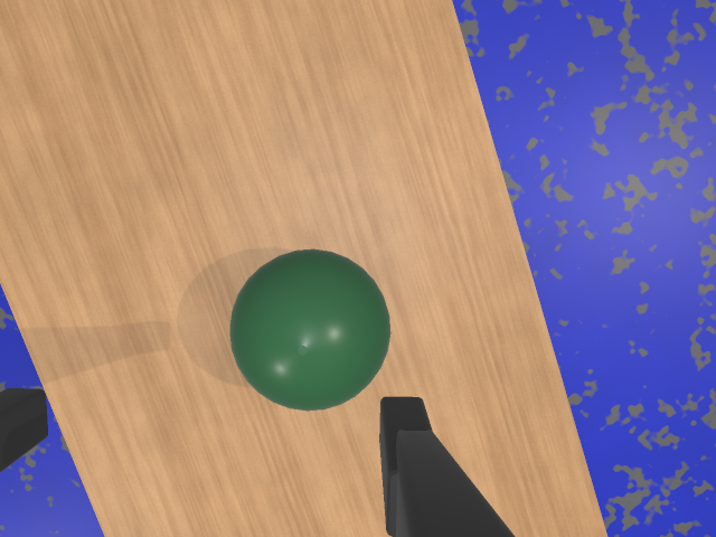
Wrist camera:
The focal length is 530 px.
In the tool frame, the ball located at <310, 330> is offset from the fingertips by 0.015m to the right, 0.003m up and 0.070m forward.
Measured left/right from the fingertips, point <517, 479> sits 0.112m to the right.
In the wrist camera image, pointing straight at point <517, 479> requires the gripper to move down.
Point <132, 214> lies roughly 0.161m from the fingertips.
The separation between the fingertips and point <53, 13> measures 0.218m.
Looking down the gripper's axis, the fingertips are behind point <517, 479> by 0.136m.
